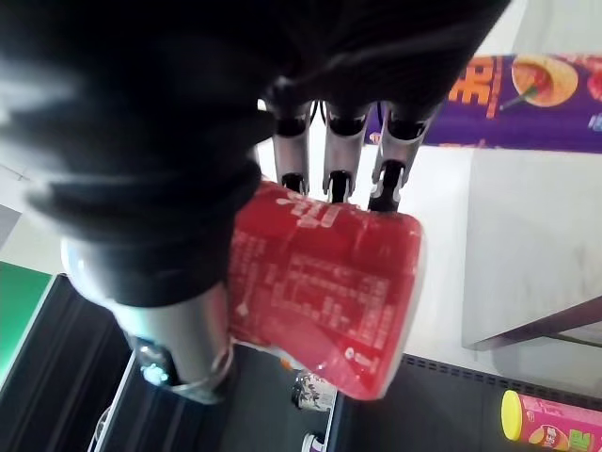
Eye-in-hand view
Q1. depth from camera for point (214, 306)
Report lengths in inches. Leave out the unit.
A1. 3.0

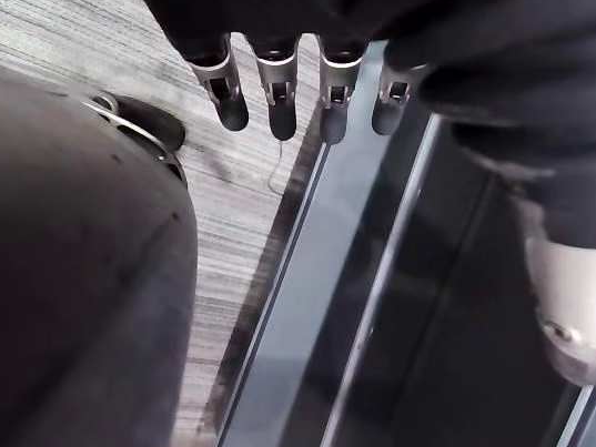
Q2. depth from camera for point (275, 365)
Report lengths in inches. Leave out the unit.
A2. 22.2

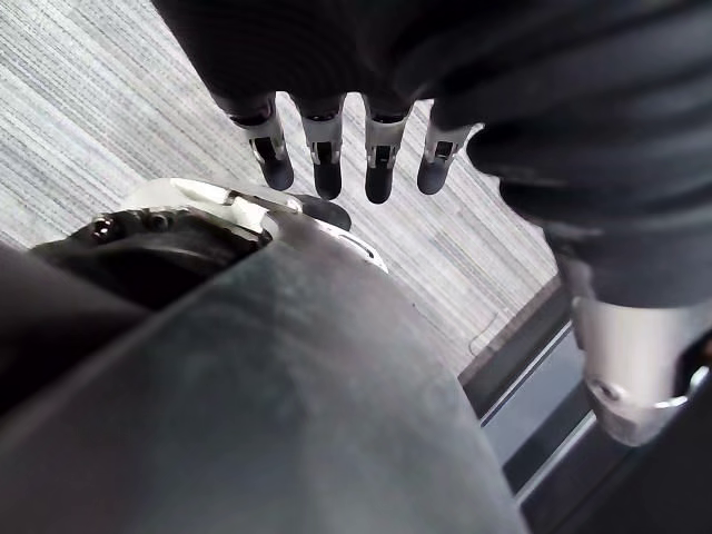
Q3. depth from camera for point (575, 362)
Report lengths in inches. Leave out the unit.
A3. 23.9

